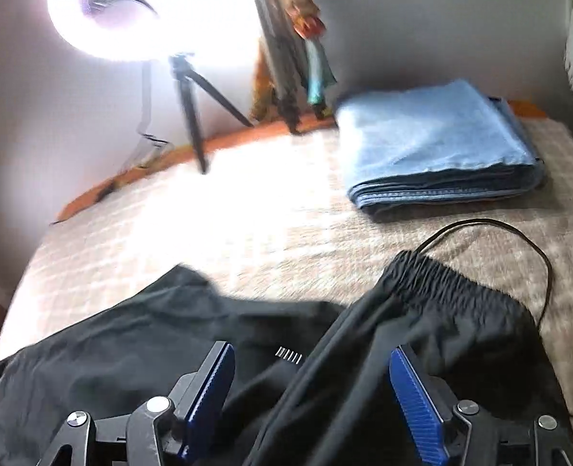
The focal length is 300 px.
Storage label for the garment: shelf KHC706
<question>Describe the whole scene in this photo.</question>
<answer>A dark garment with a thin black cord lies spread out on a light checked cloth, with a folded blue cloth behind it. A bright light glares at the top left near some dark, slender legs against a pale wall. Two dark gripper fingers reach in from the bottom edge.</answer>
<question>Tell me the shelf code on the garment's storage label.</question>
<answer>Shelf KHC706</answer>
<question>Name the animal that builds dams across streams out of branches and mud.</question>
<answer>The beaver</answer>
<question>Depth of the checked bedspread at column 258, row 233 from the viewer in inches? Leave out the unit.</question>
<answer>12.9</answer>
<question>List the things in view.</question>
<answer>A dark garment with a black cord, a folded blue cloth, a checked cover, a bright light, dark stand legs, a pale wall and two gripper fingers.</answer>
